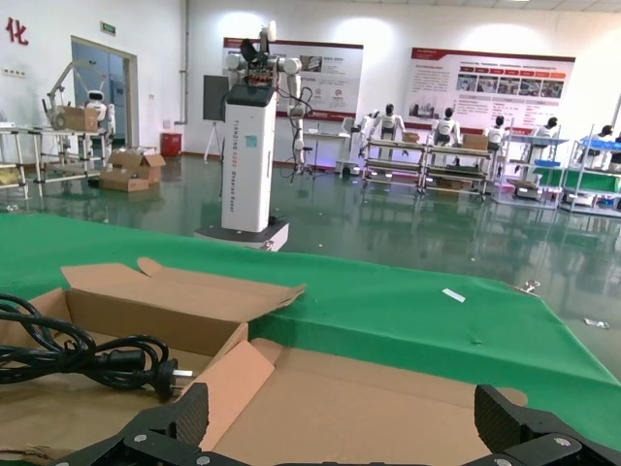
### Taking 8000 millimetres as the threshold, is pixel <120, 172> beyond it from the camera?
No.

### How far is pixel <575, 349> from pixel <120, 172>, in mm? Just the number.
5107

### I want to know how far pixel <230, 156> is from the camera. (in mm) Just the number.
2476

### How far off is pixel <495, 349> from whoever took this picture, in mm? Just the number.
502

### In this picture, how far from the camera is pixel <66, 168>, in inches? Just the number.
187.2

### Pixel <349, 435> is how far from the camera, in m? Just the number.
0.341

